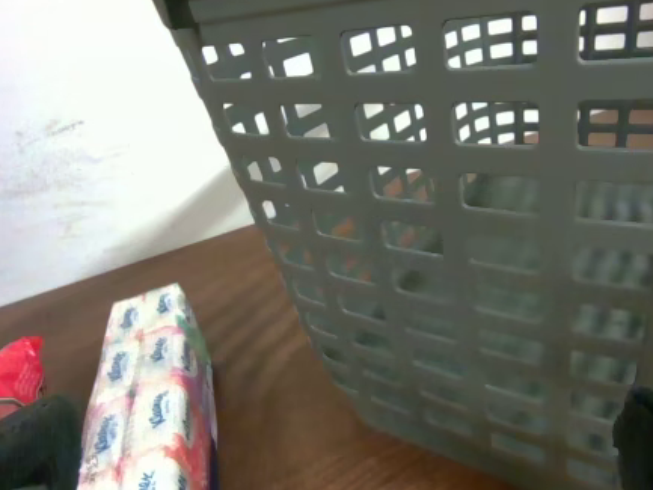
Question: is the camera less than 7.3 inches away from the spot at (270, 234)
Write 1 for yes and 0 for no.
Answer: 0

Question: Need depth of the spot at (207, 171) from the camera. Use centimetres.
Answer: ~61.0 centimetres

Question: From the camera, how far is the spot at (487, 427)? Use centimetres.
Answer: ~23.8 centimetres

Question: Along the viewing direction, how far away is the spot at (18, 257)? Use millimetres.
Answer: ~583 millimetres

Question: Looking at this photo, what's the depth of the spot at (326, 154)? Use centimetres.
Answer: ~18.2 centimetres

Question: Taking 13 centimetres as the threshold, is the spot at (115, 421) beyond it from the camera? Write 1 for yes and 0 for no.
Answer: 1

